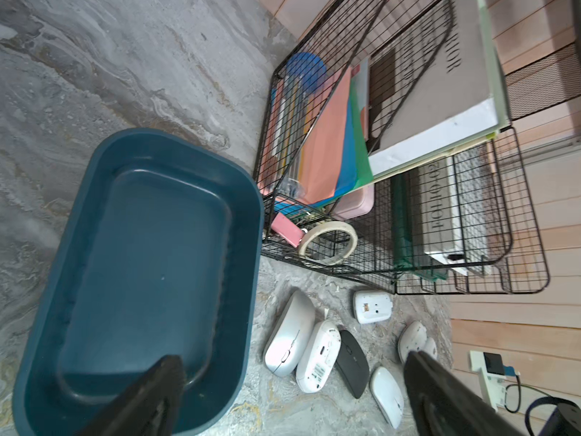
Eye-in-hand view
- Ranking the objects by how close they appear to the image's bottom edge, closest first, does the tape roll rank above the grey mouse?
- no
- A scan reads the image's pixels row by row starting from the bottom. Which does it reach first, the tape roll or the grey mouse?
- the grey mouse
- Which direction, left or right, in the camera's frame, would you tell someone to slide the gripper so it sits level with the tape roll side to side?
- right
